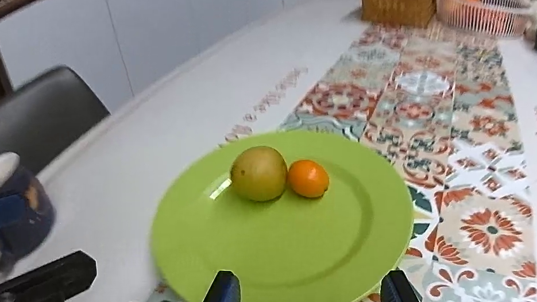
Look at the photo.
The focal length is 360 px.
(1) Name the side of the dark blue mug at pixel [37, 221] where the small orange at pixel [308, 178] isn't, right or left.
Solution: left
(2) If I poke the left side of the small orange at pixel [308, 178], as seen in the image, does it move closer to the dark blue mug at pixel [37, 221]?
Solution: no
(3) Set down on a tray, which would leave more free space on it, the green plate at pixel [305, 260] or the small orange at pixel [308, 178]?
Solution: the small orange
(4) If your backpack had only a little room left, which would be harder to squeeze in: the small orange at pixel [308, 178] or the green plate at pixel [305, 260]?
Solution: the green plate
